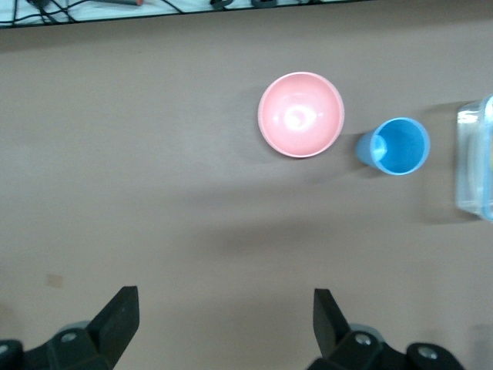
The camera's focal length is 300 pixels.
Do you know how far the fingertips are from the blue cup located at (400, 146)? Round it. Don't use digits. forty-four centimetres
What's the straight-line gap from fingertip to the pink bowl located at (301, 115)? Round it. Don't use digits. forty-two centimetres
